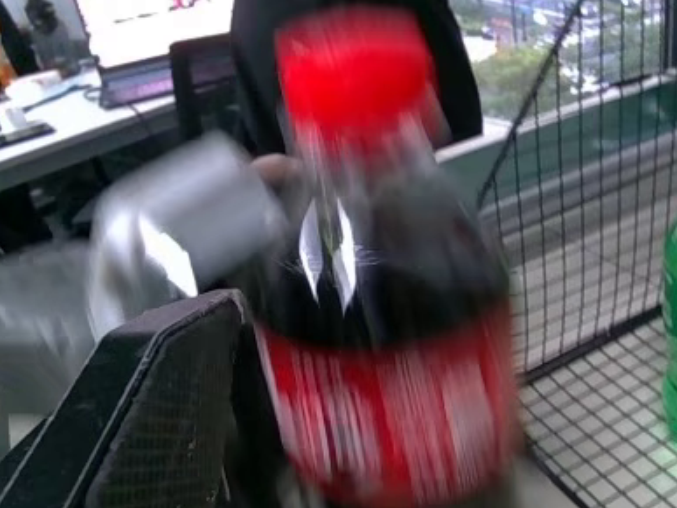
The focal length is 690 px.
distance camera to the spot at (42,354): 232 mm
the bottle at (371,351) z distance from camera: 126 mm
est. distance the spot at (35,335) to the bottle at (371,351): 148 mm
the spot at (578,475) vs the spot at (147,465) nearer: the spot at (147,465)
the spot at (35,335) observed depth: 233 mm
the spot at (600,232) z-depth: 491 mm
